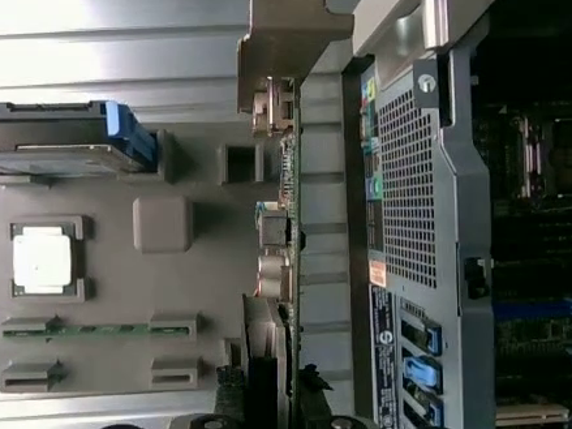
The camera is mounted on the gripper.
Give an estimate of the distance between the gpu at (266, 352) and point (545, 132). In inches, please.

about 13.8 in

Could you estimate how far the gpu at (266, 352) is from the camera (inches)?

about 5.5 in

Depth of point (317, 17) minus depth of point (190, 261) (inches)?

about -11.2 in

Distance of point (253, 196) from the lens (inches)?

about 15.8 in

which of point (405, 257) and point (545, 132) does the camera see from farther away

point (545, 132)

